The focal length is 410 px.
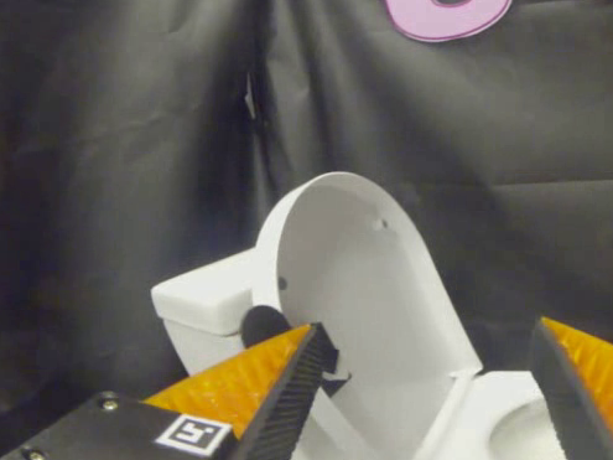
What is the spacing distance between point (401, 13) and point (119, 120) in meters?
0.596

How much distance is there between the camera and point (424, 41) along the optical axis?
697 mm

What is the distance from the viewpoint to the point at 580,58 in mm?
529

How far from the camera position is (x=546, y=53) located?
0.563 meters

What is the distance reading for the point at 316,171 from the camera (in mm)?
824

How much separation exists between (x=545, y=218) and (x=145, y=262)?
72.2cm

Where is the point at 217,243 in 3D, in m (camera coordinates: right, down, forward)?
(-0.168, 0.032, 0.750)

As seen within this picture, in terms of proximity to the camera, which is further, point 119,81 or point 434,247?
point 434,247

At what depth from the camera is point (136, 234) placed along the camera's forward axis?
25.55 inches

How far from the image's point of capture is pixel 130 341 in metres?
0.637

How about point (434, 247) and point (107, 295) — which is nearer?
point (107, 295)

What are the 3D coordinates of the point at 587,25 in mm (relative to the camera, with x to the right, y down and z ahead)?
(470, -409, 494)

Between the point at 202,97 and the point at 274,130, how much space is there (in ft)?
0.576

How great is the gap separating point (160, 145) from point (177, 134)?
0.128 feet

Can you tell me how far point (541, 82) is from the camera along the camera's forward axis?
0.588 metres

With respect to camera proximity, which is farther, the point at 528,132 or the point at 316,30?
the point at 316,30

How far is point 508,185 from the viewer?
68.7 cm
